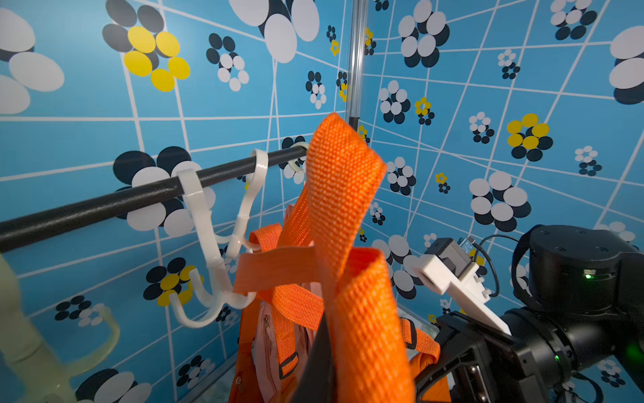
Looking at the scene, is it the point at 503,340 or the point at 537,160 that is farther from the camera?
the point at 537,160

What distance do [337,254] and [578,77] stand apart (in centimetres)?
64.9

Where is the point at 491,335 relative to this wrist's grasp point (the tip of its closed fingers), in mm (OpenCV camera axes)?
(149, 78, 117)

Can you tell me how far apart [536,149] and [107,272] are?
0.883 m

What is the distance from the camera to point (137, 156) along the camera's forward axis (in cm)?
37.4

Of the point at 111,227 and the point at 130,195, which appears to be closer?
the point at 130,195

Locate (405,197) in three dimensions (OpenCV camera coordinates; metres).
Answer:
(0.241, 0.026, 0.751)

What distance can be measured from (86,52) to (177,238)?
12.20 inches

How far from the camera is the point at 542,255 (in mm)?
210

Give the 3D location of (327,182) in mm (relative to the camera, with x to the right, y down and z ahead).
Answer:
(-1, -2, 74)

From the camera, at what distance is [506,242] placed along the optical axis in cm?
60.1

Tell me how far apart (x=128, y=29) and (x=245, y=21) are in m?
0.197

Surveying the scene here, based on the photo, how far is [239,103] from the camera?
0.484m

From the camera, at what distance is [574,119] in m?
0.461

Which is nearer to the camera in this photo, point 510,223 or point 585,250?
point 585,250

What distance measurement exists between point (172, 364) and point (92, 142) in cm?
41.3

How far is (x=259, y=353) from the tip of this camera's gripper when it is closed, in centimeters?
42.8

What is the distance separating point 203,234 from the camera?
214mm

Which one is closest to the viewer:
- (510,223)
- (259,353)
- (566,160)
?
(259,353)

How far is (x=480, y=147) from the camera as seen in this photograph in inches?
22.84

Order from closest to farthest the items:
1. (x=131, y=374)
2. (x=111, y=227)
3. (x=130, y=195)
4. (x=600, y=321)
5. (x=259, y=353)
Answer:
(x=130, y=195) → (x=600, y=321) → (x=111, y=227) → (x=259, y=353) → (x=131, y=374)

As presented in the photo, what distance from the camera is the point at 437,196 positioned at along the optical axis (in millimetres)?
683

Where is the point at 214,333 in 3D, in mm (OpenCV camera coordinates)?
(-48, 54, 91)

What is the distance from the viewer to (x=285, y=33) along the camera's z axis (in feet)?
1.719

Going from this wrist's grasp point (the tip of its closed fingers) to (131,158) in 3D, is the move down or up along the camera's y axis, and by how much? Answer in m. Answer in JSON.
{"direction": "up", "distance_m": 0.099}

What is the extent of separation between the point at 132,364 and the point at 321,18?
2.775 feet

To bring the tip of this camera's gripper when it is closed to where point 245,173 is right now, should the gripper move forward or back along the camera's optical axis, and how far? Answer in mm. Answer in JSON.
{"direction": "forward", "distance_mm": 153}
